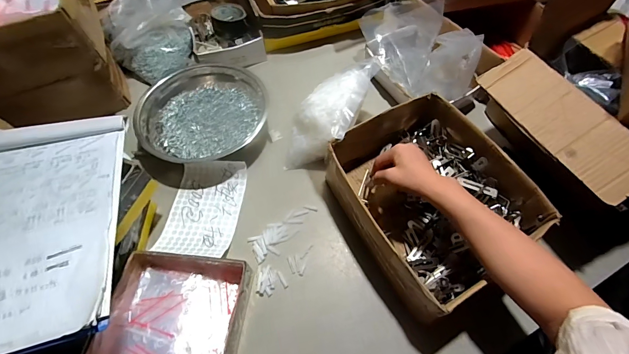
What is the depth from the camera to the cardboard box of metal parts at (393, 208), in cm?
57.4
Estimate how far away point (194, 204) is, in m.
0.580
